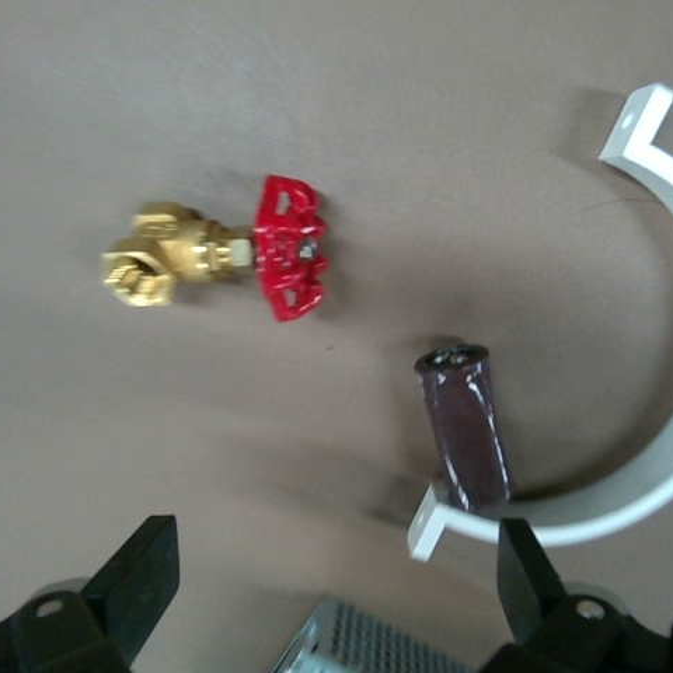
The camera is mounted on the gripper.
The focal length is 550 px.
**Question:** In a horizontally flipped copy of this photo, which side would the dark brown electrolytic capacitor be on compared with the red handwheel, left or right?
**Answer:** Left

**Question:** Told to pick the object farther right in the photo, which should the robot choose: the red handwheel or the dark brown electrolytic capacitor?
**Answer:** The dark brown electrolytic capacitor

**Question:** If y grows downward from the top of the photo, does the red handwheel have a bigger y than the dark brown electrolytic capacitor?
**Answer:** No

